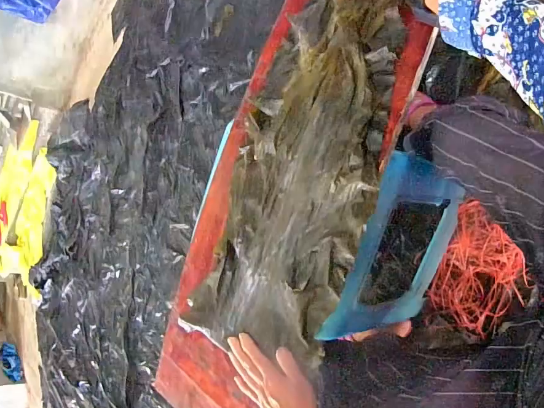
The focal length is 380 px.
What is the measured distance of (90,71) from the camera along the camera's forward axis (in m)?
1.84

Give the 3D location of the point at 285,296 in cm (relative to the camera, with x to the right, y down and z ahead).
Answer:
(1.5, 12.1, 48.4)

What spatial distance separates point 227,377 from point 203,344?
68mm

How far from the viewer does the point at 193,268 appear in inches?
23.74

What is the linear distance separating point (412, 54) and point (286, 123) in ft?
0.62

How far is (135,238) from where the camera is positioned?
1.42 metres

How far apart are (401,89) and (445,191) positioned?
30.6 cm

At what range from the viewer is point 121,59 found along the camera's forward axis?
1.68 metres

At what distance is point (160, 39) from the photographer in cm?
149.0

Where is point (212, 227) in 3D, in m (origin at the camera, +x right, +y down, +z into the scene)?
(-0.092, 0.037, 0.584)

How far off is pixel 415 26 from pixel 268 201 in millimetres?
298

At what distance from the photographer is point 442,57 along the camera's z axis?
2.537 ft

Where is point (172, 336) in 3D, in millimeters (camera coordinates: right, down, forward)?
(-180, 235, 627)

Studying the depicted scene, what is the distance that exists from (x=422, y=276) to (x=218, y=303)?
1.314 ft

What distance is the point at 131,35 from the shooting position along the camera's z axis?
165.8 centimetres

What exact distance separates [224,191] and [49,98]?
1.96 m

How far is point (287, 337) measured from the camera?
48.1cm

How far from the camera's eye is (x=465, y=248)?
752 millimetres
